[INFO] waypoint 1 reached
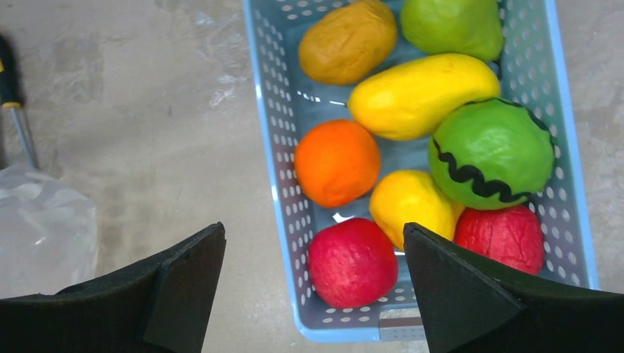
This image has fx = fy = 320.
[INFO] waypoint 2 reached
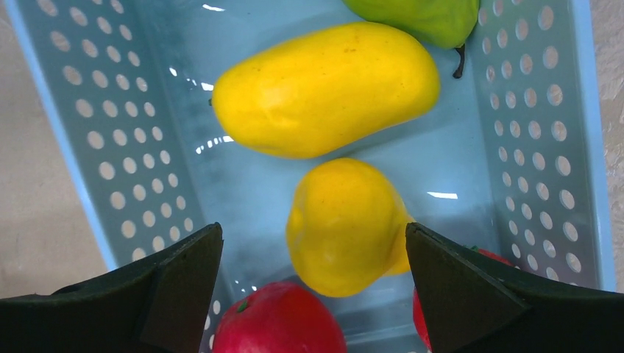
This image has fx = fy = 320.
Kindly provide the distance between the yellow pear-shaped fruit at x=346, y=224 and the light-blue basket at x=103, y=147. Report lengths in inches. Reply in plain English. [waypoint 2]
Approximately 5 inches.
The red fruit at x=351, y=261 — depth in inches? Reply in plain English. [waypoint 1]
The red fruit at x=351, y=261 sits about 10 inches away.
